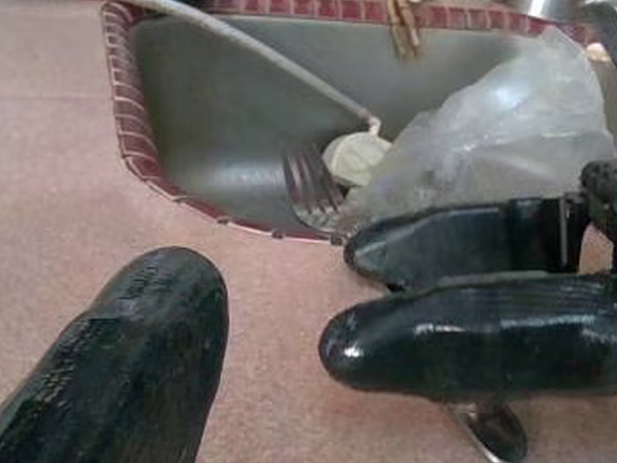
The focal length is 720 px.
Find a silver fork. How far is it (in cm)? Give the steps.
Pixel: (312, 189)
Edge pixels: (291, 202), (334, 181)
Span in the image = sqrt((334 - 291)^2 + (202 - 181)^2) = 48 px
Real span ≈ 3.9 cm
Distance from the camera = focal length * real span / span in the image = 720 * 3.9 / 48 = 58.5 cm
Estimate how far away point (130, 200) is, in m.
0.259
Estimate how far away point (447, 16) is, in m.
0.593
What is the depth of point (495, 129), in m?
0.534
